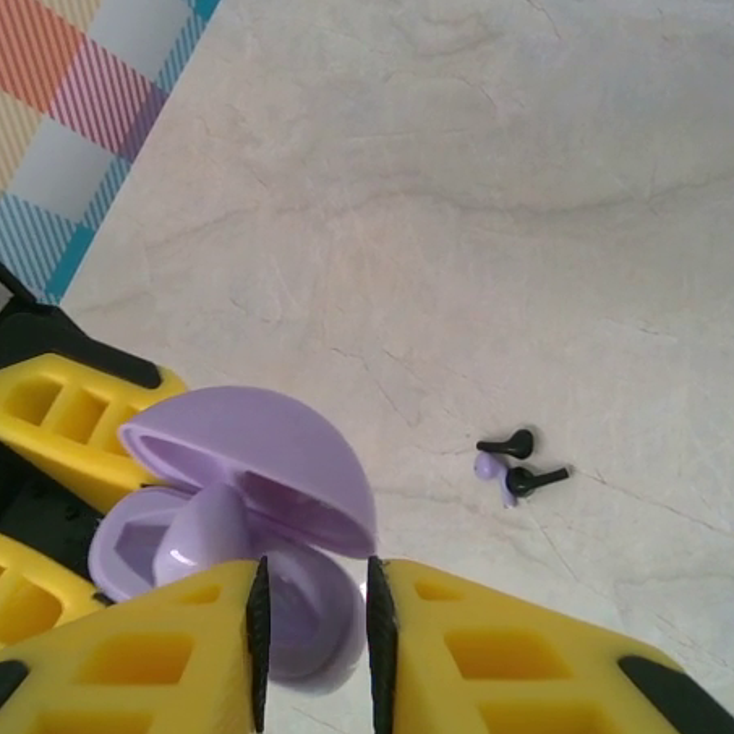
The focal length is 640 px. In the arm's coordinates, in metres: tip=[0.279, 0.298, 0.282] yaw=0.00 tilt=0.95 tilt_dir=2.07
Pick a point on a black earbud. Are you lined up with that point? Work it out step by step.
Black earbud: at (517, 448)
Where the gripper would land if it went straight down: (325, 591)
Gap right in the picture: about -0.045 m (as if seen from straight overhead; perspective puts the point's pixel right of the landing spot)
Gap up in the picture: about 0.065 m
Picture right, in the arm's axes = (cos(yaw), sin(yaw)) = (cos(0.00), sin(0.00)) = (1.000, 0.000)
Picture up, in the arm's axes = (-sin(yaw), cos(yaw)) = (0.000, 1.000)
Move = gap right * picture right + gap up * picture up = -0.045 * (1.000, 0.000) + 0.065 * (0.000, 1.000) = (-0.045, 0.065) m
Target = tip + move = (0.279, 0.298) + (-0.045, 0.065) = (0.234, 0.363) m
Distance to move = sqrt((-0.045)^2 + 0.065^2) = 0.079 m
Lined up (within 0.02 m)? 0.079 >= 0.02, so no
